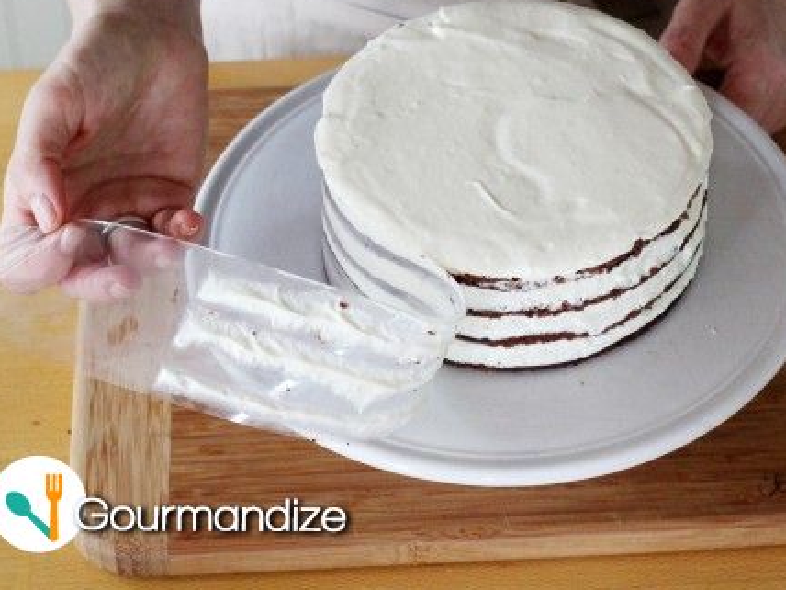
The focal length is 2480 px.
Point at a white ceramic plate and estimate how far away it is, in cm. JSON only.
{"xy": [590, 390], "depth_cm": 121.2}
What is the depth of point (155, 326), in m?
1.224
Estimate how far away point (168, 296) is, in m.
1.222
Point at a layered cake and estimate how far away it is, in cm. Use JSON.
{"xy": [520, 173], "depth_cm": 119.9}
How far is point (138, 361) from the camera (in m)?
1.232
